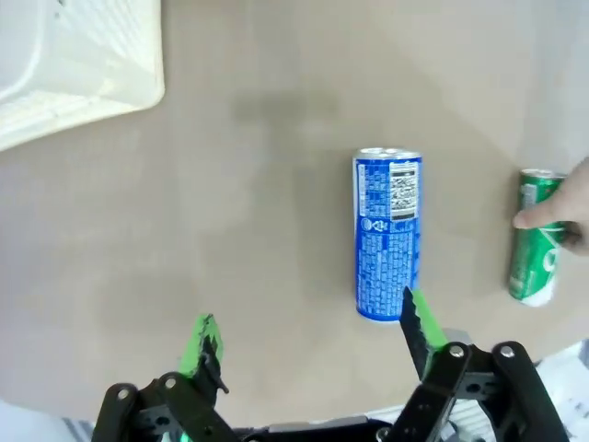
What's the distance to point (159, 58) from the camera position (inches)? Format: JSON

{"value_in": 9.3}

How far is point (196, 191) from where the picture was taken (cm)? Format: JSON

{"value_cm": 27.2}

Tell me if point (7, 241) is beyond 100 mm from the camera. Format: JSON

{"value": true}

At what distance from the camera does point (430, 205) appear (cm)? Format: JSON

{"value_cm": 29.0}

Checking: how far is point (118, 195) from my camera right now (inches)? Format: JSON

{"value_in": 10.5}

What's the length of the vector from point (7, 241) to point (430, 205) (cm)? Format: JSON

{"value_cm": 44.0}

